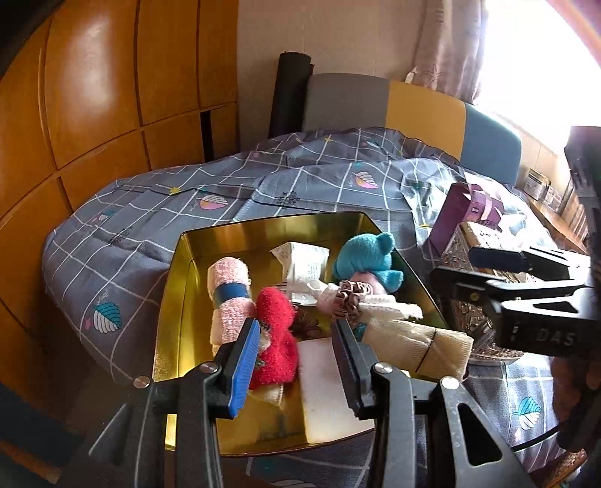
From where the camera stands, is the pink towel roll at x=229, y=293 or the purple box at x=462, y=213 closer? The pink towel roll.
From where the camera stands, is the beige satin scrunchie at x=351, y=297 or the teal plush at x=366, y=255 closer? The beige satin scrunchie.
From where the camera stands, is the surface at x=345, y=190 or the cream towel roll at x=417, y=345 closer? The cream towel roll at x=417, y=345.
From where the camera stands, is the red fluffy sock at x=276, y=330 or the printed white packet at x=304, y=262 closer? The red fluffy sock.
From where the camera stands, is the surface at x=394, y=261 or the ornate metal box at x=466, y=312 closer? The ornate metal box at x=466, y=312.
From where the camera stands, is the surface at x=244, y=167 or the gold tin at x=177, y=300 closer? The gold tin at x=177, y=300.
